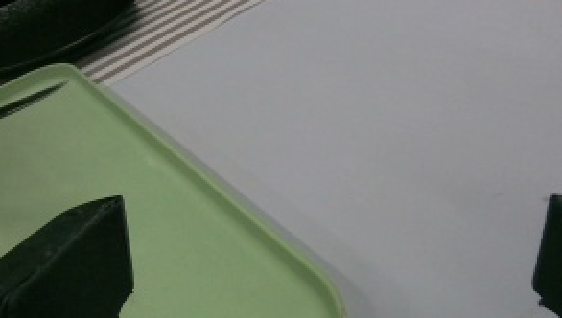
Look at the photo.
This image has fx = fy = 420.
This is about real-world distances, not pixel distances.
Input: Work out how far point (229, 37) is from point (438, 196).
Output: It comes to 25.4 centimetres.
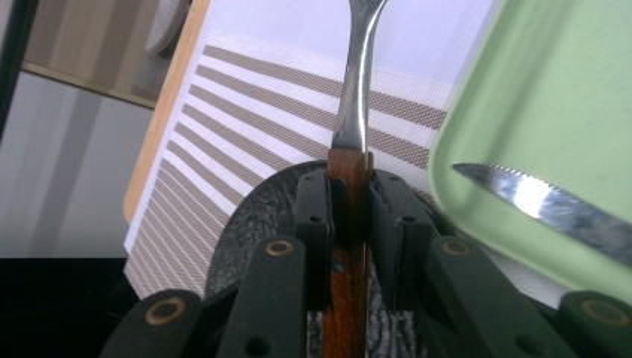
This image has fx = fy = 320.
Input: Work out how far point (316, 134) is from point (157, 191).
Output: It comes to 23.4 centimetres.
